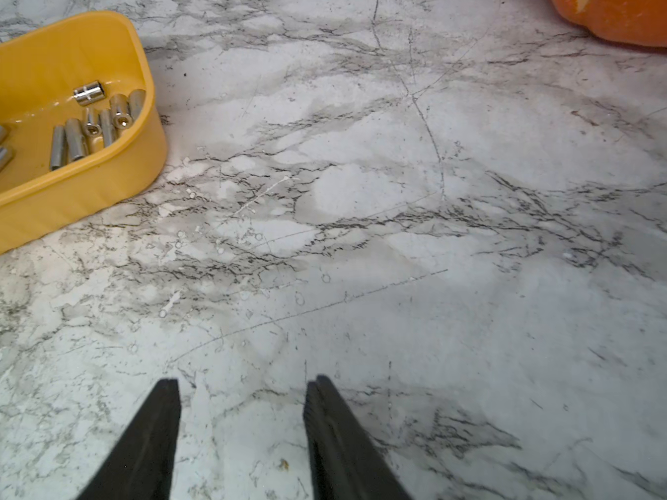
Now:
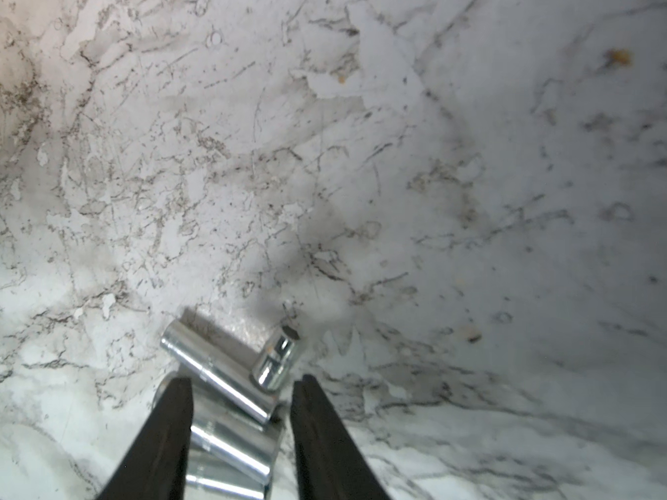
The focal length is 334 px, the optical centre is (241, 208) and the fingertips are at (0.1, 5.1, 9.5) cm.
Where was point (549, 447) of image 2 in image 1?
out of view
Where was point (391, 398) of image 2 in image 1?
out of view
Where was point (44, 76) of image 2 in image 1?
[33, 308]
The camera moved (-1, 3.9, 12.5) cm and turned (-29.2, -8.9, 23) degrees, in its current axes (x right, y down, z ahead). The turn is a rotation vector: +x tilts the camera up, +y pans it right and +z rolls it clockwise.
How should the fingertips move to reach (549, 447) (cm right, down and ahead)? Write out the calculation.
In image 1: out of view, so can't triangulate
Depth ≈ 9.4 cm
Right of the camera ≈ 8.7 cm
Down from the camera ≈ 6.3 cm
Offset = (right, down, depth) − fingertips = (8.7, 6.3, 9.4) − (0.1, 5.1, 9.5) = (8.6, 1.2, -0.1) cm
Between the fingers? no
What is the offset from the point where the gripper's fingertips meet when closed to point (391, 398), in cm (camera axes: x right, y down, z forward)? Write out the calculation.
In image 1: out of view, so can't triangulate
Depth ≈ 10.9 cm
Right of the camera ≈ 4.9 cm
Down from the camera ≈ 5.8 cm
Offset = (right, down, depth) − fingertips = (4.9, 5.8, 10.9) − (0.1, 5.1, 9.5) = (4.8, 0.7, 1.4) cm
Between the fingers? maybe
